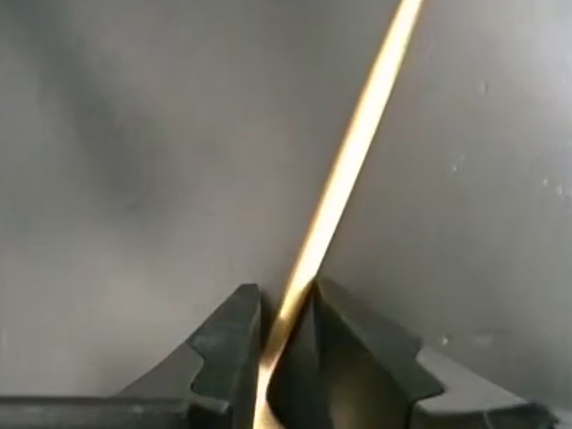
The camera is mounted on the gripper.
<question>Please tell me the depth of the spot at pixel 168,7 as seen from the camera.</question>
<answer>About 11.6 centimeters from the camera.</answer>
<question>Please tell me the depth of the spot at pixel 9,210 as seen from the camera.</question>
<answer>About 10.8 centimeters from the camera.</answer>
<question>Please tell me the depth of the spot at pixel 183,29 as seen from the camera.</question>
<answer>About 11.5 centimeters from the camera.</answer>
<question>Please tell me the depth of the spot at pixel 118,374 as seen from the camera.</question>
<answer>About 10.1 centimeters from the camera.</answer>
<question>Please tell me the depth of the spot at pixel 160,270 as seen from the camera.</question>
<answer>About 10.4 centimeters from the camera.</answer>
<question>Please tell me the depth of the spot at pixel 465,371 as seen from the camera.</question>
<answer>About 6.8 centimeters from the camera.</answer>
